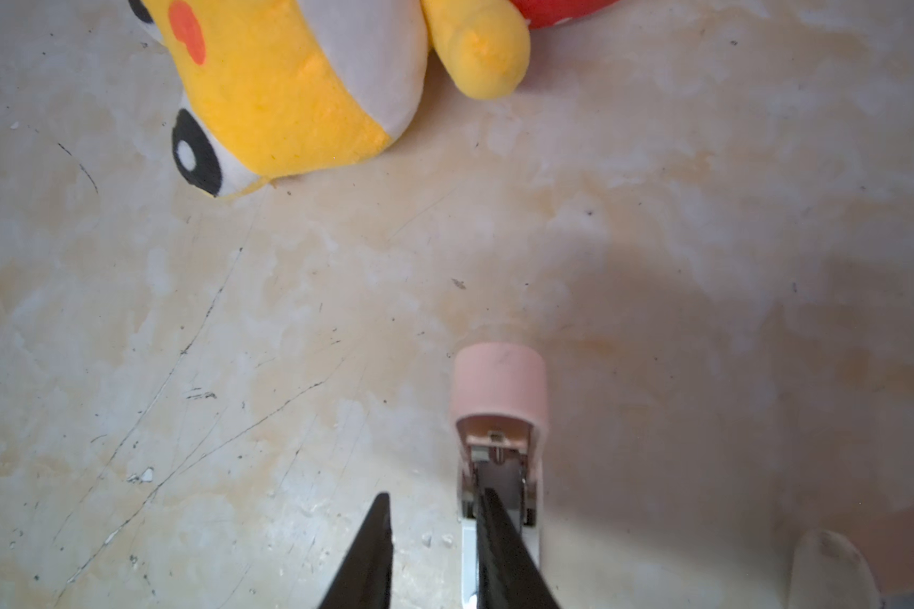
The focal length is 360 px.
How far above or below the gripper's pointing line does the plush toy sit in the in-hand camera? A rough figure will do.
=> up by 10 cm
Could you tell me how far to the left or right the plush toy is from the fingers? A rough figure will do.
=> left by 4 cm
Determine if the end effector, advanced 3 cm along its pointing direction, would still be short of the plush toy. True or false?
=> true
